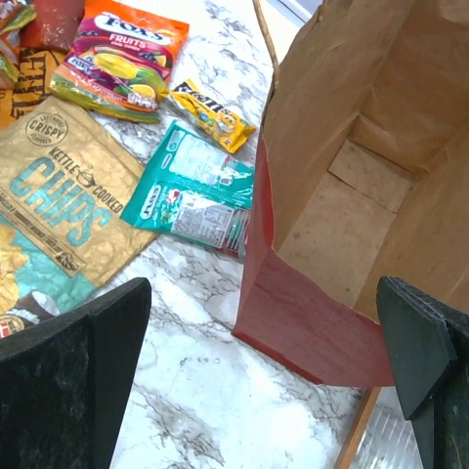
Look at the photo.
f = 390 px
How far is it from the fingertips to the orange chip bag located at (115, 70)? I need it in inches. Format: JSON

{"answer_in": 17.2}

How far is the yellow Kettle chips bag located at (52, 183) beyond where the jaws currently end, along the gripper axis? I need it in inches. Format: JSON

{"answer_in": 9.7}

how far from the teal pouch located at (193, 194) are the gripper tips right now
I need it in inches. Format: JSON

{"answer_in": 12.3}

Before grasping the yellow Kettle chips bag located at (52, 183), does the gripper need to go left? Format: JSON

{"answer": true}

